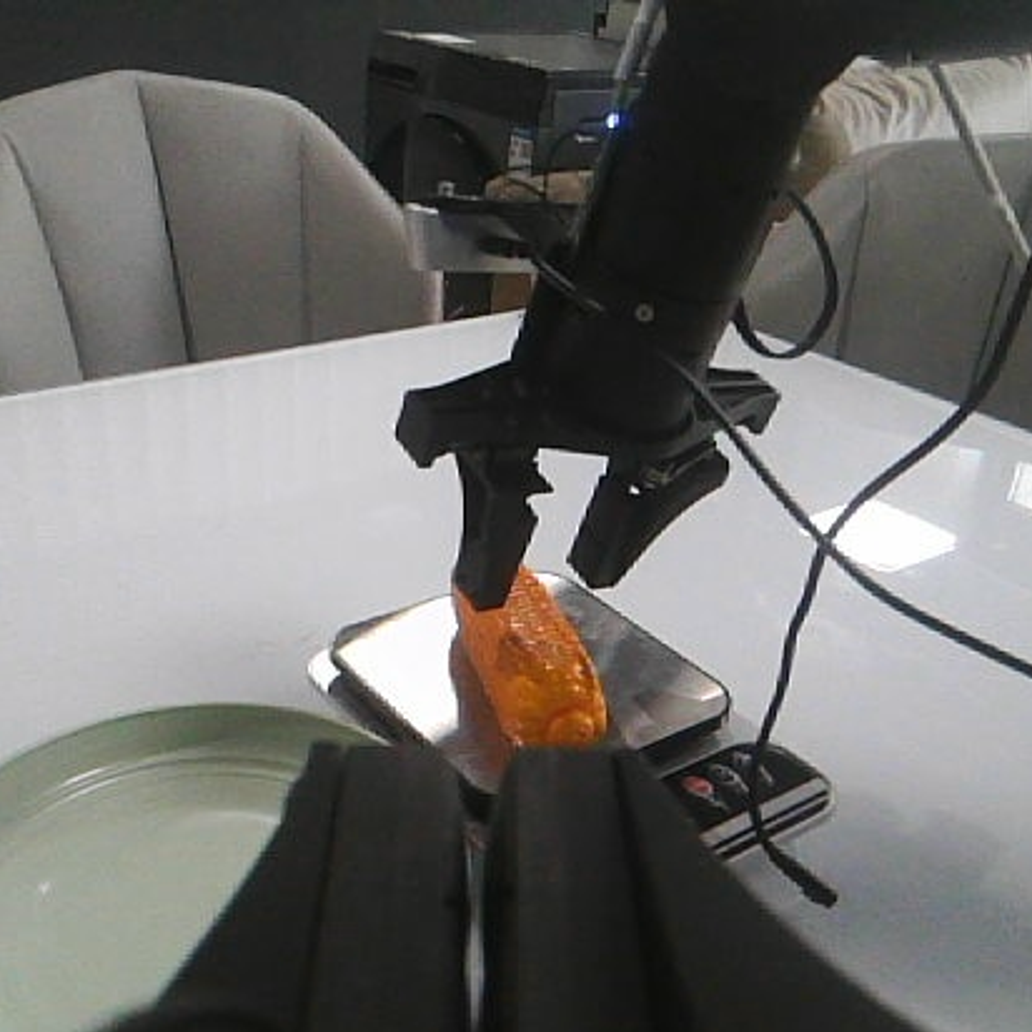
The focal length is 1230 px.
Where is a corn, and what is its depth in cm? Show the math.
Pixel: (537, 672)
Edge pixels: (482, 688), (581, 638)
Span in pixels = sqrt((581 - 482)^2 + (688 - 638)^2) = 111 px
Actual span ≈ 4.5 cm
Distance from the camera = focal length * actual span / span in pixels = 1230 * 4.5 / 111 = 49.9 cm
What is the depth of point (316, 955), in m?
0.080
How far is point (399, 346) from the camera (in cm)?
106.9
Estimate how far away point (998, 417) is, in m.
1.167
